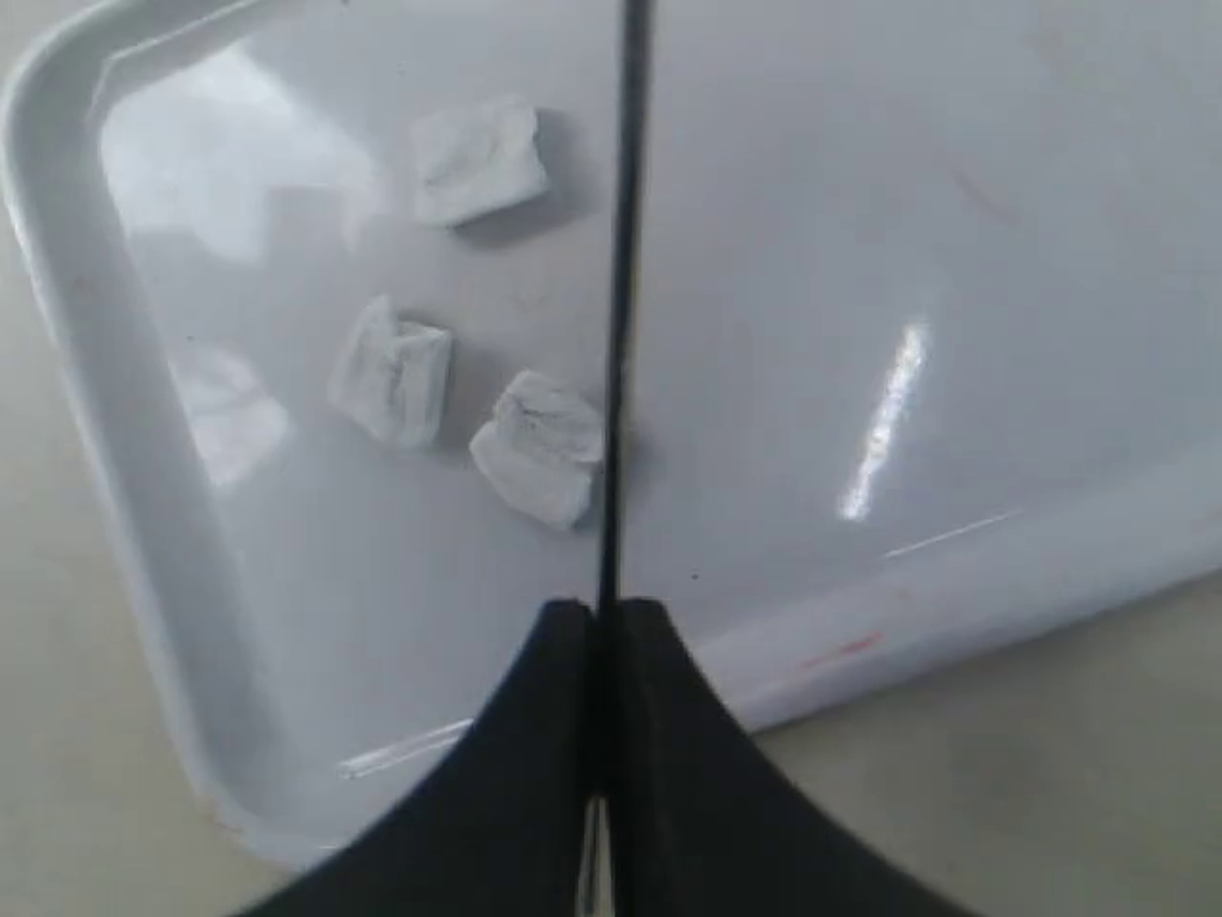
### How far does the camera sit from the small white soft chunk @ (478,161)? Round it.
0.19 m

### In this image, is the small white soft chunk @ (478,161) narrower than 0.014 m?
No

